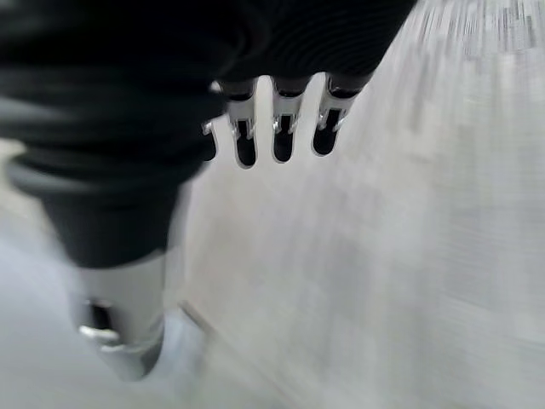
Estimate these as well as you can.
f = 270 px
Input: What's nearer the camera in this picture, the point at (243, 259) or the point at (152, 329)?
Output: the point at (152, 329)
Input: What's nearer the camera in this picture, the point at (374, 136) or the point at (286, 26)?
Output: the point at (286, 26)
Input: What's nearer the camera in this picture, the point at (402, 344) or the point at (151, 345)?
Output: the point at (151, 345)
Input: 200 centimetres: is the point at (433, 62) farther than that from the camera? True or false?
Output: false
Input: The point at (374, 136) is how far from the point at (243, 259)?
Output: roughly 56.6 centimetres
Input: Measure how far the point at (152, 329) and the point at (151, 345) are from each other.
Output: roughly 3.9 centimetres
